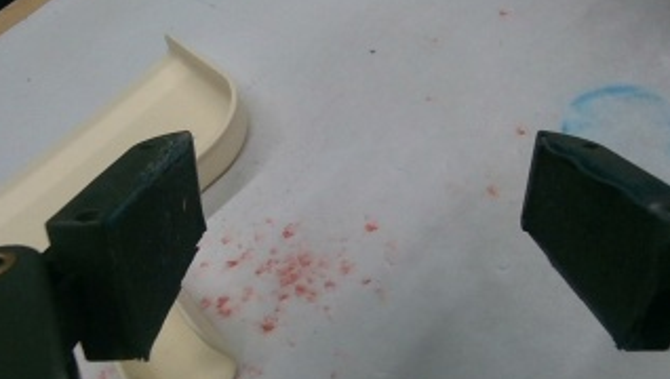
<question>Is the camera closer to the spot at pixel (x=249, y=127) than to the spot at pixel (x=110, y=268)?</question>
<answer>No.</answer>
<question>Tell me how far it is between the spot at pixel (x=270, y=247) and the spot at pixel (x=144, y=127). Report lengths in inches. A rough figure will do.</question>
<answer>Approximately 4 inches.</answer>
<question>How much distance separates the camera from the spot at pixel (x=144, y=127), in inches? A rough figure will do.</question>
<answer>Approximately 9 inches.</answer>
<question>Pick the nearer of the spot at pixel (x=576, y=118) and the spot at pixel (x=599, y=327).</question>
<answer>The spot at pixel (x=599, y=327).</answer>
